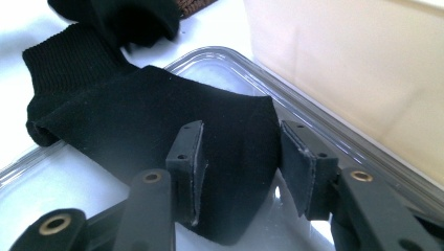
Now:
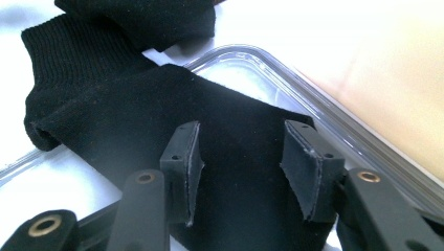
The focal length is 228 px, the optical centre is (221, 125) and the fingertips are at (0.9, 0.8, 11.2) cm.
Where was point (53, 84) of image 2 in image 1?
[50, 92]
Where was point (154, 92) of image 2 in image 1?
[137, 92]
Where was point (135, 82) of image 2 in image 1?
[120, 84]
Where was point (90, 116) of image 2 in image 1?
[82, 114]
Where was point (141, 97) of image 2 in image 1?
[126, 97]
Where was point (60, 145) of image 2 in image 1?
[58, 141]
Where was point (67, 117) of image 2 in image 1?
[62, 115]
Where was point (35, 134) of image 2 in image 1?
[35, 132]
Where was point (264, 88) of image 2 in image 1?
[233, 81]
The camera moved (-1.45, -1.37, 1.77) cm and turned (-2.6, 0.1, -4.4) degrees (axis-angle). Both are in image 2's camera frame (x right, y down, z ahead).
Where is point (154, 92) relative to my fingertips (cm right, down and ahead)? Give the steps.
In image 1: (137, 92)
Lens distortion: small
Corrected for the turn = (137, 92) rotated by (2.6, -0.1, 4.4) degrees = (139, 75)
Shift in y = 75 - 92 = -17 px
Pixels from centre = 75 - 125 = -50 px
Depth = (focal length * move down - pixels from centre * move ahead) / shift = (228 * (-1.37) - (-50) * 1.77) / (-17) = (-312.36 - (-88.5)) / (-17) = -223.86 / (-17) = 13.2 cm
Right of the camera = (x - centre x) * depth / focal length = (154 - 221) * 13.2 / 228 = -3.9 cm
Down from the camera = (y - centre y) * depth / focal length = (92 - 125) * 13.2 / 228 = -1.9 cm
From the fingertips = (right, down, depth) - fingertips = (-3.9, -1.9, 13.2) - (0.9, 0.8, 11.2) = (-4.8, -2.7, 2.0) cm
Between the fingers? no
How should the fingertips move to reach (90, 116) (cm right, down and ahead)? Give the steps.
In image 1: (82, 114)
Lens distortion: small
Corrected for the turn = (82, 114) rotated by (2.6, -0.1, 4.4) degrees = (83, 93)
Shift in y = 93 - 116 = -23 px
Pixels from centre = 93 - 125 = -32 px
Depth = (focal length * move down - pixels from centre * move ahead) / shift = (228 * (-1.37) - (-32) * 1.77) / (-23) = (-312.36 - (-56.64)) / (-23) = -255.72 / (-23) = 11.1 cm
Right of the camera = (x - centre x) * depth / focal length = (90 - 221) * 11.1 / 228 = -6.4 cm
Down from the camera = (y - centre y) * depth / focal length = (116 - 125) * 11.1 / 228 = -0.4 cm
From the fingertips = (right, down, depth) - fingertips = (-6.4, -0.4, 11.1) - (0.9, 0.8, 11.2) = (-7.3, -1.2, -0.1) cm
Between the fingers? no
